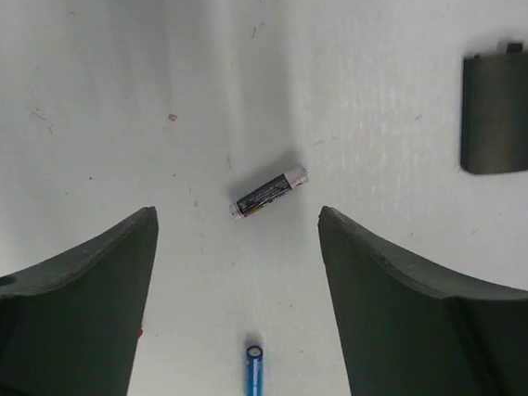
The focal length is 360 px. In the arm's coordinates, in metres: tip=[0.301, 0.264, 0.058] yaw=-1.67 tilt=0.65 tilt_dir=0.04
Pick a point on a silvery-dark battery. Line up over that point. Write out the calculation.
Silvery-dark battery: pixel (268, 192)
Where the gripper would land: (246, 189)
Gap right in the image ≈ 0.011 m
Gap up in the image ≈ -0.001 m
Image right, in the arm's axes = (cos(yaw), sin(yaw)) = (cos(-1.67), sin(-1.67)) = (-0.099, -0.995)
Image up, in the arm's axes = (-sin(yaw), cos(yaw)) = (0.995, -0.099)
Move = gap right * image right + gap up * image up = 0.011 * (-0.099, -0.995) + (-0.001) * (0.995, -0.099) = (-0.002, -0.011) m
Target = tip + move = (0.301, 0.264) + (-0.002, -0.011) = (0.299, 0.253) m
Distance to move = sqrt((-0.002)^2 + (-0.011)^2) = 0.011 m
Lined up before the move (within 0.02 m)? 0.011 < 0.02, so yes
